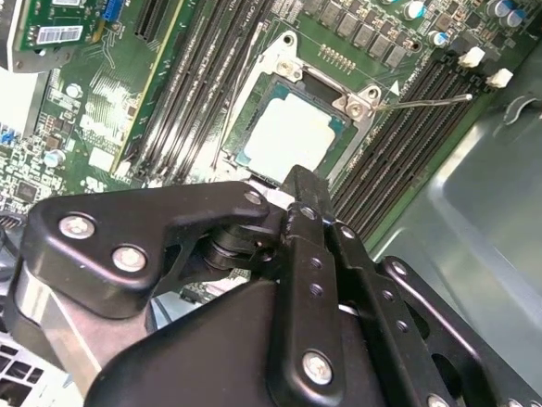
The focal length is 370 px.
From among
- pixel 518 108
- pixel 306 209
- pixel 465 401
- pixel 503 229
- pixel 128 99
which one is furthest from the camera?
pixel 128 99

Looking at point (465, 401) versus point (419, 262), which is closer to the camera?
point (465, 401)

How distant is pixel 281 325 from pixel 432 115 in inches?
7.41

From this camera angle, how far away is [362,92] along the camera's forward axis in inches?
8.27

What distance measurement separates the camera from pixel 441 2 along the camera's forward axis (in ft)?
0.62

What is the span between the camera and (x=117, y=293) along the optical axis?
0.06 m

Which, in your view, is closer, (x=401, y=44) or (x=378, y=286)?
(x=378, y=286)

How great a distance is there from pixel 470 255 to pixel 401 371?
13.0cm

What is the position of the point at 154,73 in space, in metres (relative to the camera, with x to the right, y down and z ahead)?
(-0.056, -0.062, 0.177)

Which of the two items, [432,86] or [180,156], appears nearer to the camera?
[432,86]

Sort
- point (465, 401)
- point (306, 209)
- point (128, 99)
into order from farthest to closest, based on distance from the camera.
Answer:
point (128, 99) > point (306, 209) > point (465, 401)

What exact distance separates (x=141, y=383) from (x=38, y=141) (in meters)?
0.22

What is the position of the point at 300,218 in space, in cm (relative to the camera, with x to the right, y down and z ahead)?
(0.9, 0.5, 11.7)

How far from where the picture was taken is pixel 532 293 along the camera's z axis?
5.51 inches

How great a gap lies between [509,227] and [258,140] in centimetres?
13.7

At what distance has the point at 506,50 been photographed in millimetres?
200

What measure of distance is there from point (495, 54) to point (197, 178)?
18.5 centimetres

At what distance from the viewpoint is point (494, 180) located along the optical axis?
190mm

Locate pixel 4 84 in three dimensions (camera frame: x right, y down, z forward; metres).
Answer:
(-0.146, -0.065, 0.202)

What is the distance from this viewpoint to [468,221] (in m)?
0.19

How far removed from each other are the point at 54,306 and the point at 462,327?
0.10 meters

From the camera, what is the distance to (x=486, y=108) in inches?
8.38

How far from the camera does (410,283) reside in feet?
0.37
